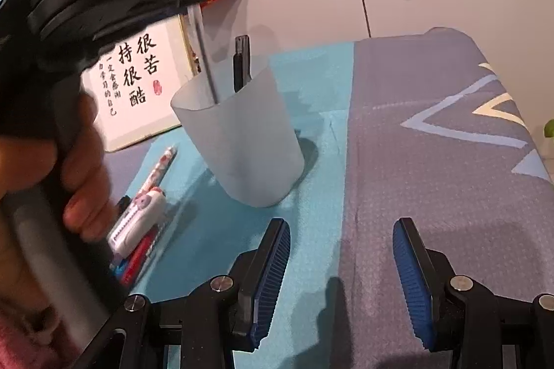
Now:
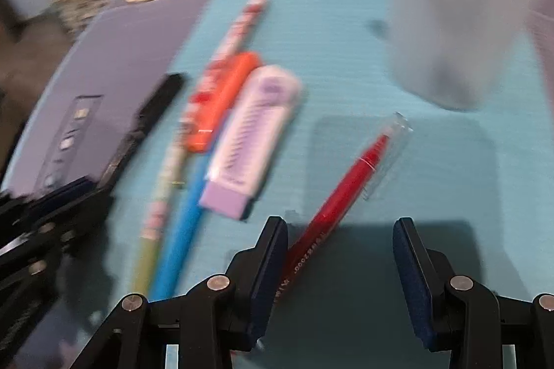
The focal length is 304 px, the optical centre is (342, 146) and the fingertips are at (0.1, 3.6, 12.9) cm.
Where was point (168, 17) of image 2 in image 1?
[124, 165]
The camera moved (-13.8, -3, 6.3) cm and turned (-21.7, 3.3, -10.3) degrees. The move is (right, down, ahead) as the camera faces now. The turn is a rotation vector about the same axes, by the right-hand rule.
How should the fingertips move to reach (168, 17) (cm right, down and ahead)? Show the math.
In image 1: (124, 165)
Lens distortion: too large to triangulate
Estimated depth ≈ 21.6 cm
Right of the camera ≈ -15.2 cm
Down from the camera ≈ -11.2 cm
From the fingertips = (right, down, depth) - fingertips = (-15.2, -11.2, 21.6) - (0.1, 3.6, 12.9) = (-15.3, -14.8, 8.7) cm
If I closed now, would that point be between the fingertips? no
